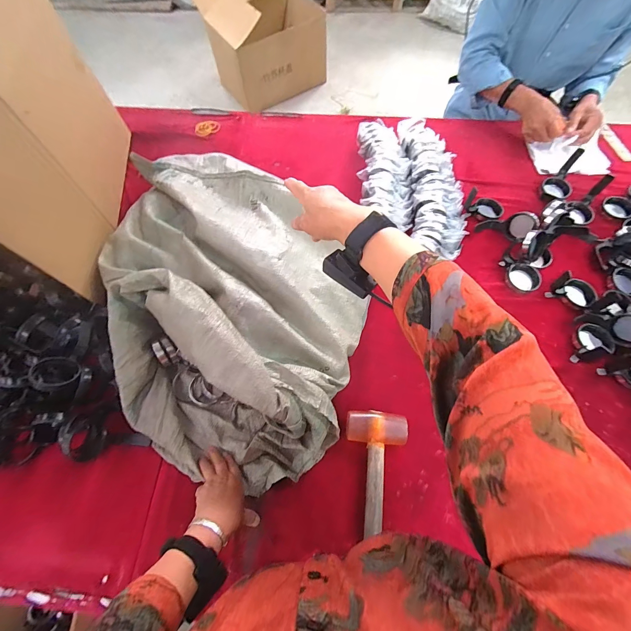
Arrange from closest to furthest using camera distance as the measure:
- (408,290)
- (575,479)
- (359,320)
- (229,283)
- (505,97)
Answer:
(575,479)
(408,290)
(229,283)
(359,320)
(505,97)

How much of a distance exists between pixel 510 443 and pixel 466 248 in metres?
0.668

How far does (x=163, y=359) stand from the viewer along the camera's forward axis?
0.618m

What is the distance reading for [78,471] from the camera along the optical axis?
58.3cm

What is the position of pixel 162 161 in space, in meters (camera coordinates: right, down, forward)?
(-0.392, -0.395, 0.779)

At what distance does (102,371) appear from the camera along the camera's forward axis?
0.620 metres

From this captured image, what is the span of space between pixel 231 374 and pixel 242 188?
1.585ft

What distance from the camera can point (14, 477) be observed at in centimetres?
57.2

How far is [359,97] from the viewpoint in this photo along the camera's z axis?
7.449 feet

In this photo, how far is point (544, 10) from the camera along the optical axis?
0.847 metres

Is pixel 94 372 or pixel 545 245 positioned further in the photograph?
pixel 545 245

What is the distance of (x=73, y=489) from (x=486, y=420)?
28.81 inches

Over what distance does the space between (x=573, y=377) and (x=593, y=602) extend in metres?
0.666

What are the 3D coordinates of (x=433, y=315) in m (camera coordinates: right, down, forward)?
(0.105, 0.000, 0.271)

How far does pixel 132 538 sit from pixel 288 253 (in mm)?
598

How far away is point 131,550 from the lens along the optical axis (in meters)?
0.532

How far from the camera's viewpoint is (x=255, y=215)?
71.1cm

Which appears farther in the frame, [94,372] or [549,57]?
[549,57]

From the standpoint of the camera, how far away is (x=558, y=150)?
881 mm

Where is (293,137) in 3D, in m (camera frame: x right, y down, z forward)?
(-0.070, -0.572, 0.978)

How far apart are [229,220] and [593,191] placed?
92.9 centimetres

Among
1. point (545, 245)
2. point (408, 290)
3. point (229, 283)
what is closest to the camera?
point (408, 290)

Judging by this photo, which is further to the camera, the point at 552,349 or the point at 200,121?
the point at 200,121
